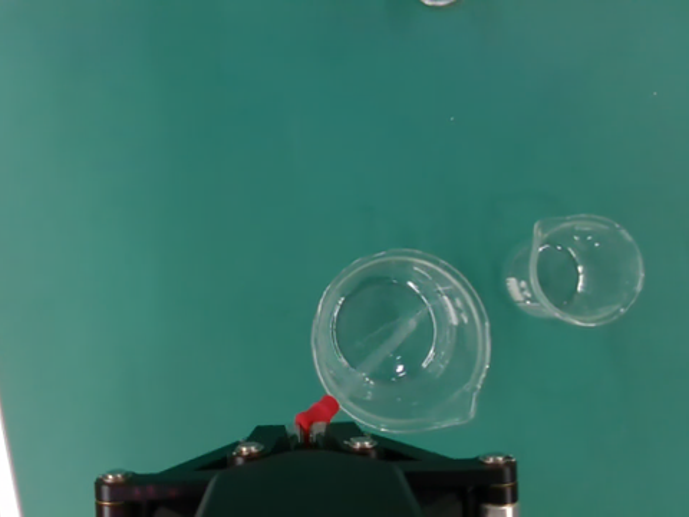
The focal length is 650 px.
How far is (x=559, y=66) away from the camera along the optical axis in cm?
43.6

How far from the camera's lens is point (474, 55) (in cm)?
43.7

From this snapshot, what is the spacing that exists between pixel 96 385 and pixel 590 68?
38.6cm

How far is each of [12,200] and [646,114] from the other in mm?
424

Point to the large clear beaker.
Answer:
[401,341]

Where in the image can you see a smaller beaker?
[577,270]

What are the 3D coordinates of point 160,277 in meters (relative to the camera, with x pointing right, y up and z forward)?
(-0.123, -0.013, 0.427)

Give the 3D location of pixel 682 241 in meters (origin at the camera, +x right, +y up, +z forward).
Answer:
(0.216, 0.010, 0.427)

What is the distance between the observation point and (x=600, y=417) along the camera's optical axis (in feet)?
1.380

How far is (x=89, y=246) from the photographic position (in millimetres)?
429

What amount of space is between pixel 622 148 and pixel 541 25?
0.317ft

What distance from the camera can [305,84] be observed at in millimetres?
436

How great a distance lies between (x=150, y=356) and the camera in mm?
424

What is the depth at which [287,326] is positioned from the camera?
0.425 metres

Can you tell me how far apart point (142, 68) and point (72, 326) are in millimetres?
181

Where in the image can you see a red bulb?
[313,418]

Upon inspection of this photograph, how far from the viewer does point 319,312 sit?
42.2 centimetres
